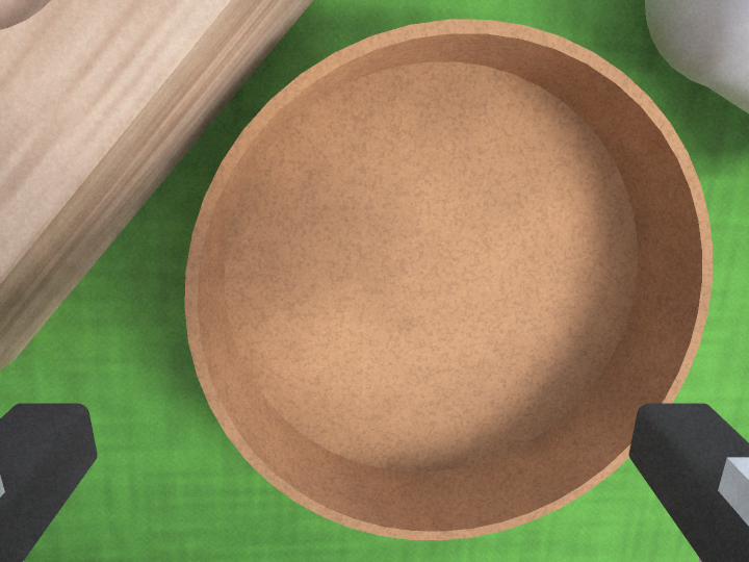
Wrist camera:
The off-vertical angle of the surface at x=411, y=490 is 6 degrees.
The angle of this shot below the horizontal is 75 degrees.
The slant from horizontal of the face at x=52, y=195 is 0 degrees.
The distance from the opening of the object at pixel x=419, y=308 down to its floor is 2.4 cm.
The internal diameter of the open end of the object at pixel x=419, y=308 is 12.5 cm.
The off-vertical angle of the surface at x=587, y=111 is 6 degrees.
